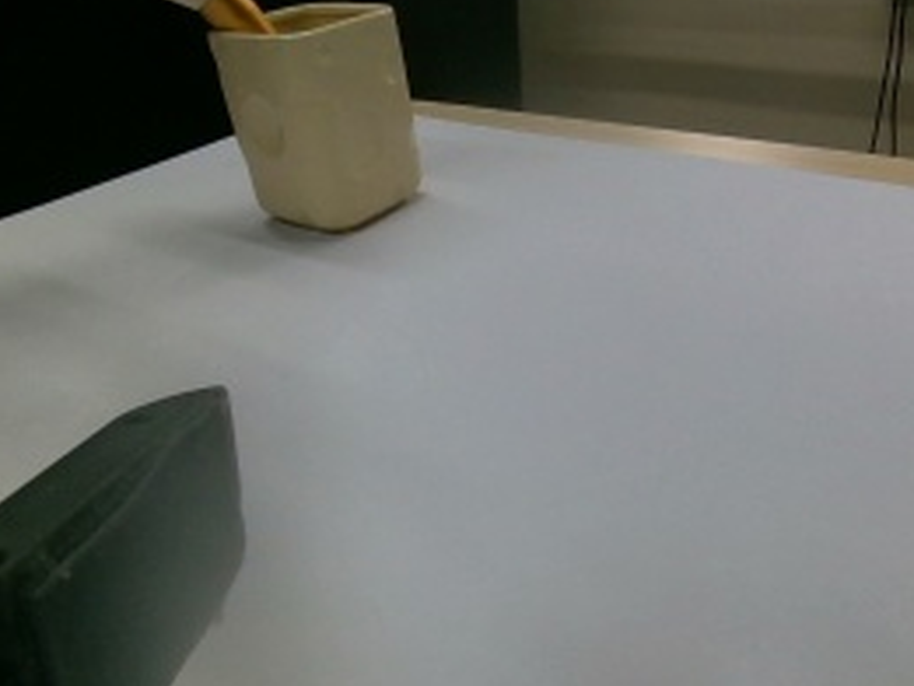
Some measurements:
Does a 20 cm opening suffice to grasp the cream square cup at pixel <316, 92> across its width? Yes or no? Yes
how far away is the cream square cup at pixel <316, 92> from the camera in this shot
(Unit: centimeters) 38.8 cm
